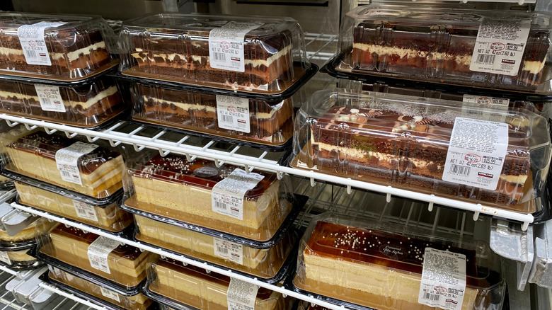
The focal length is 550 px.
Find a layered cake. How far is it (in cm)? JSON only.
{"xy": [410, 149], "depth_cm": 70.3}
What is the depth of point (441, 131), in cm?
69.8
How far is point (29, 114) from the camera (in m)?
0.935
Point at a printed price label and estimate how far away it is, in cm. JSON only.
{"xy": [476, 153], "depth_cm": 65.2}
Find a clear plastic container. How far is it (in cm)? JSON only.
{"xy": [426, 146], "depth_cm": 69.2}
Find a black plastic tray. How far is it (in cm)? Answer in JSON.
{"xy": [232, 237], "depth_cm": 85.2}
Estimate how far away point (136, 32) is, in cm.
83.4
